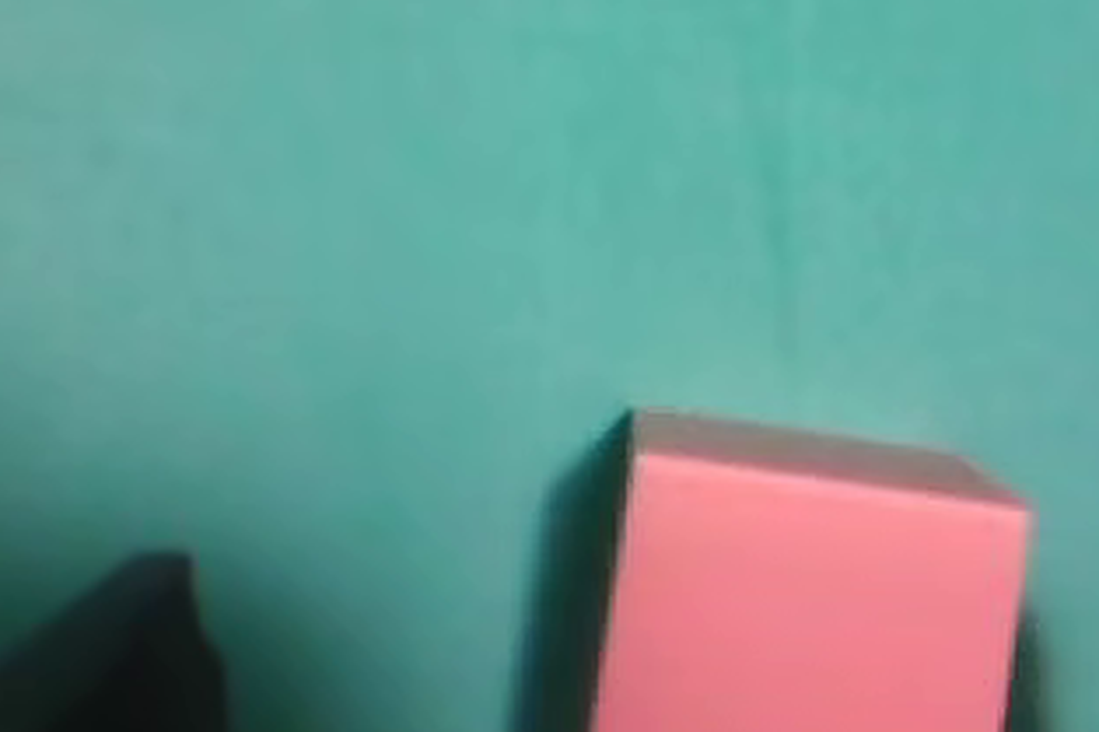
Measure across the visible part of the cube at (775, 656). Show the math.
True span ≈ 3.0 cm
Edges: (606, 632), (1005, 689)
Span in pixels = √((1005 − 606)² + (689 − 632)²) = 403 px
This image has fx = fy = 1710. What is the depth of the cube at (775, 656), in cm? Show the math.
Distance from the camera = focal length × true span ÷ span in pixels = 1710 × 3.0 ÷ 403 = 12.7 cm
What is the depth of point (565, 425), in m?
0.15
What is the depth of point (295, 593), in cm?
15.4
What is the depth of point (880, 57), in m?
0.16
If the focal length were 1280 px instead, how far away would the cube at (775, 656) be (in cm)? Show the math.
Distance from the camera = focal length × true span ÷ span in pixels = 1280 × 3.0 ÷ 403 = 9.5 cm
